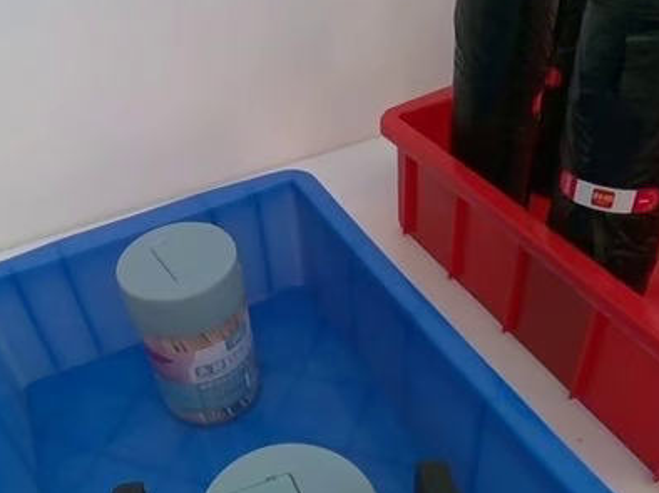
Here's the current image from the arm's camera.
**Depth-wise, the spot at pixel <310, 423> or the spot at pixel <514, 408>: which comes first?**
spot at pixel <514, 408>

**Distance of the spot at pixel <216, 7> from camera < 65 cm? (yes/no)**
yes

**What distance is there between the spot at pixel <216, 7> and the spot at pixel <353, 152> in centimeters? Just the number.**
14.3

